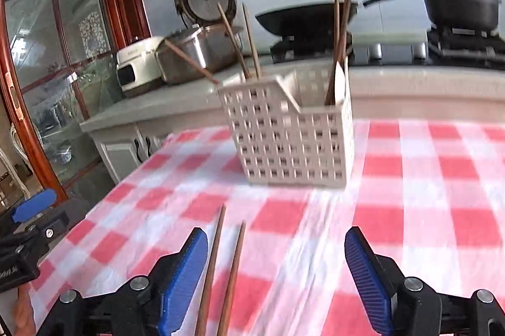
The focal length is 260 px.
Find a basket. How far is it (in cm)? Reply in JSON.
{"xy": [289, 140], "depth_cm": 30.2}
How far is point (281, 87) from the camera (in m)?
0.263
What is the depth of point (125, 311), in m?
0.061
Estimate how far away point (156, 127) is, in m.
0.714
